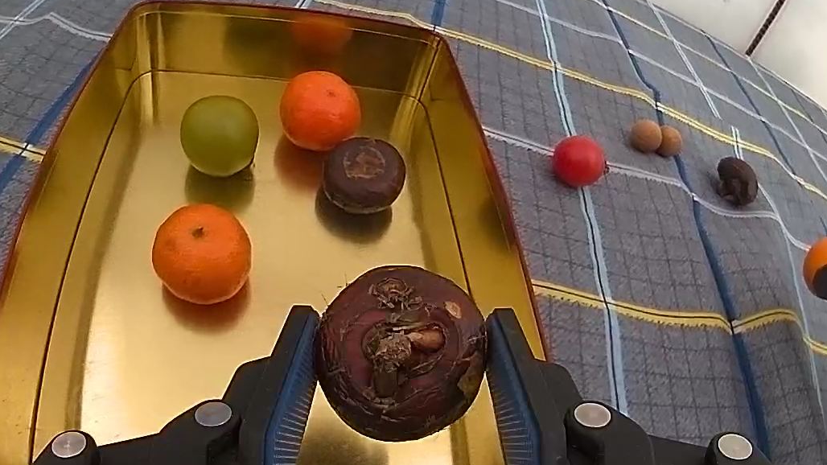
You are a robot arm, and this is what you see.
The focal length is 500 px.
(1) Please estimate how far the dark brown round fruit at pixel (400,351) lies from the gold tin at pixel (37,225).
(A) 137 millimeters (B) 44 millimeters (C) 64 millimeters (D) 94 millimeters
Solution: (A)
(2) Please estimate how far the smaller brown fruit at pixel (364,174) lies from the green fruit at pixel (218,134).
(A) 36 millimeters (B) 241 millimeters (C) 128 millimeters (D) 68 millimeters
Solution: (D)
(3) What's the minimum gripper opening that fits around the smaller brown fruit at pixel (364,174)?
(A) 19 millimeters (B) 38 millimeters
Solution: (B)
